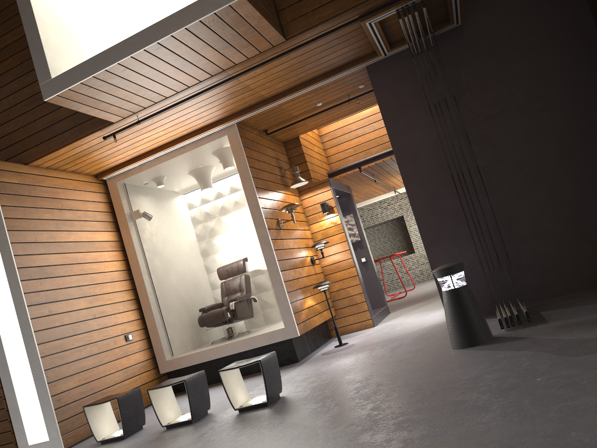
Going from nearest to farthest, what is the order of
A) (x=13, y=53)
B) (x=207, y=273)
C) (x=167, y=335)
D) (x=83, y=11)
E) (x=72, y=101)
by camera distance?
(x=72, y=101)
(x=83, y=11)
(x=13, y=53)
(x=167, y=335)
(x=207, y=273)

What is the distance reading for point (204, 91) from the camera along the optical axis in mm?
5109

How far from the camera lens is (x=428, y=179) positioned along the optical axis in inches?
225

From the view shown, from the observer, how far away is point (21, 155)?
228 inches

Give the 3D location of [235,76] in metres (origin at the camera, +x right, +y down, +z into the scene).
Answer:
(-0.61, -1.67, 4.99)

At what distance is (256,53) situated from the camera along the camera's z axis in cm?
480

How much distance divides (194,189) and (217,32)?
4232mm

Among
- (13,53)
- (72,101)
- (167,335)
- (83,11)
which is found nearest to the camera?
(72,101)

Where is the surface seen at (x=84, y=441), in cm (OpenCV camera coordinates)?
(-221, 198, 534)

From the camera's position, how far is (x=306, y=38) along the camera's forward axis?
4807mm

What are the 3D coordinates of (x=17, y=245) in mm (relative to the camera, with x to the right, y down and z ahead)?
(-2897, -47, 5329)

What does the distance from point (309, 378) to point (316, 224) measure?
326 cm

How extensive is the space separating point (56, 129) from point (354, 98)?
3.56 metres

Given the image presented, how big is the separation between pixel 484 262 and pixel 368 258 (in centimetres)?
340

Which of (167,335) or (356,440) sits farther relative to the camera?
(167,335)

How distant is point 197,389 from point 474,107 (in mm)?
4048

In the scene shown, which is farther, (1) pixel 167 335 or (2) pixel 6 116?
(1) pixel 167 335

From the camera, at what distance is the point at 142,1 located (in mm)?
6128

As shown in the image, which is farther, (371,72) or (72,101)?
(371,72)

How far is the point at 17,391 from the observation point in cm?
526

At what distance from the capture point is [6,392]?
5301 millimetres

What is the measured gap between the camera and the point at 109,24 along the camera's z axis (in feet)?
18.3

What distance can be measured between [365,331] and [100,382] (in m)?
3.59
